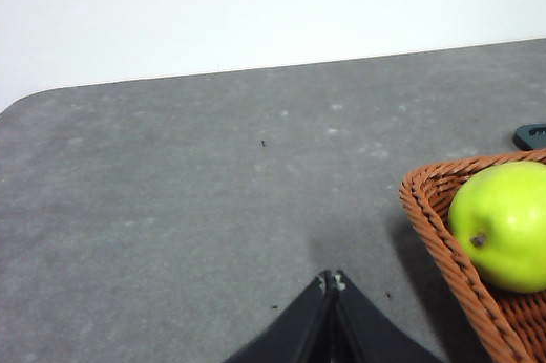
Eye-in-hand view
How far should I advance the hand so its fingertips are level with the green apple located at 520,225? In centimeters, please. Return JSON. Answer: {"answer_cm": 11.9}
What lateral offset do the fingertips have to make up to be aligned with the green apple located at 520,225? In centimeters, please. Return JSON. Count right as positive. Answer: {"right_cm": 9.6}
